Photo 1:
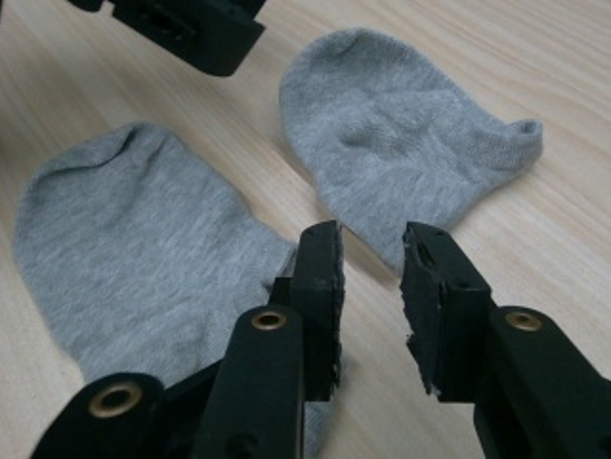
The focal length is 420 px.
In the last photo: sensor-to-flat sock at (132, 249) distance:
15.8 centimeters.
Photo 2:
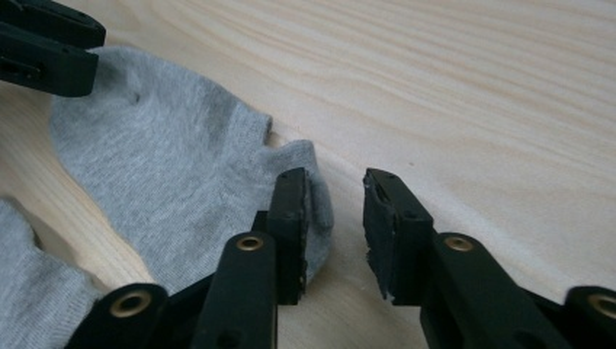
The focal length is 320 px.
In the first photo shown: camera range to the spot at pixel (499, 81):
18.6 centimeters.
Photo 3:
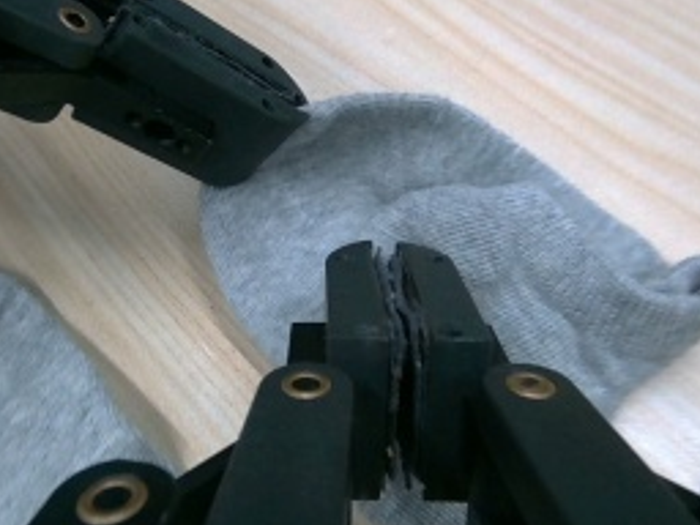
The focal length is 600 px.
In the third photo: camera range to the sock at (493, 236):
11.1 centimeters.
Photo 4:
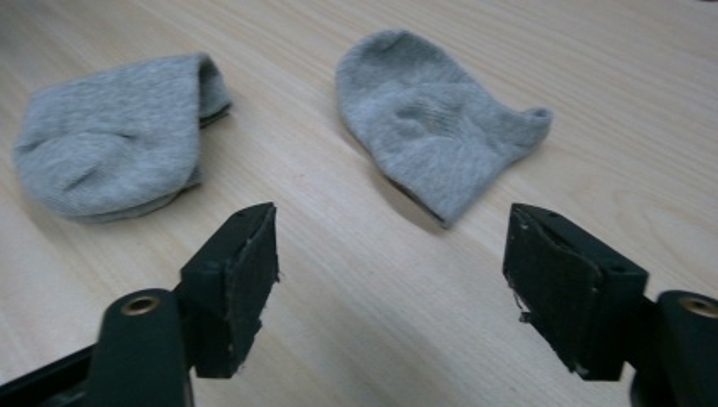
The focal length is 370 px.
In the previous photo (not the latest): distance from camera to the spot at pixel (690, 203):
14.5 centimeters.
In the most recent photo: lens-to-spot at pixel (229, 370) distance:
6.8 centimeters.
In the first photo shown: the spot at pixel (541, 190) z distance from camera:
15.7 centimeters.
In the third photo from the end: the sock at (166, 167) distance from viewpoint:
13.7 centimeters.
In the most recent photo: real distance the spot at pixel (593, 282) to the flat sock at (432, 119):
11.9 centimeters.
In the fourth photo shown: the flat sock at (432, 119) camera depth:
17.3 centimeters.
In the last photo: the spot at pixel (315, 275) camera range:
14.2 centimeters.
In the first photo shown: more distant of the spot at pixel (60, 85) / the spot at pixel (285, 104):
The spot at pixel (60, 85).
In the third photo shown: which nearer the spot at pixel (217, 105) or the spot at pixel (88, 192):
The spot at pixel (217, 105).
